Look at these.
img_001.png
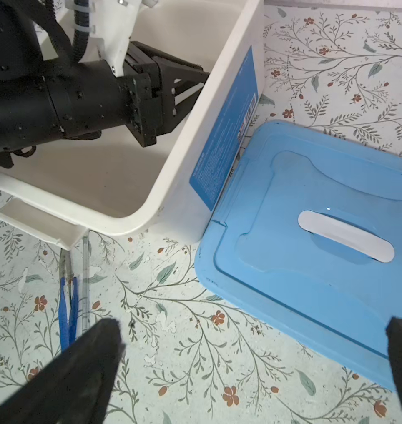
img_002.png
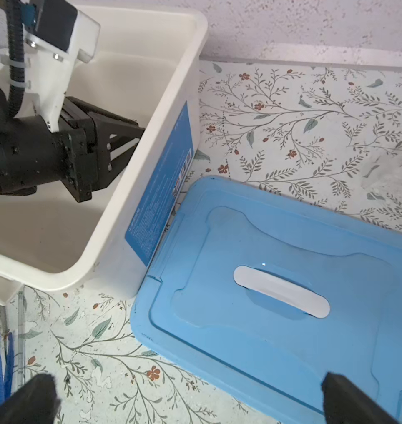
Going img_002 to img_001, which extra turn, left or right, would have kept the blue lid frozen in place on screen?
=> right
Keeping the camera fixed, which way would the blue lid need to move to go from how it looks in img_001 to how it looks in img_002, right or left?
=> left
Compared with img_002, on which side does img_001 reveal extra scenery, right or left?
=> left
